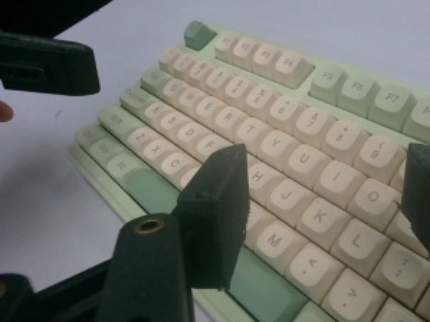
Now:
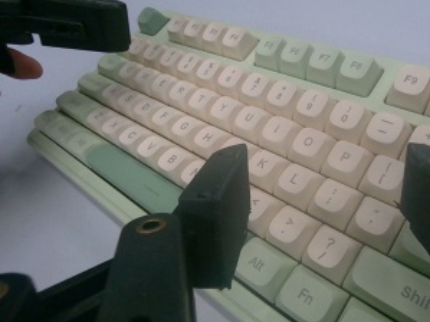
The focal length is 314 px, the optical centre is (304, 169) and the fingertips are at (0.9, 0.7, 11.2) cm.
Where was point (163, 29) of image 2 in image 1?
[209, 44]
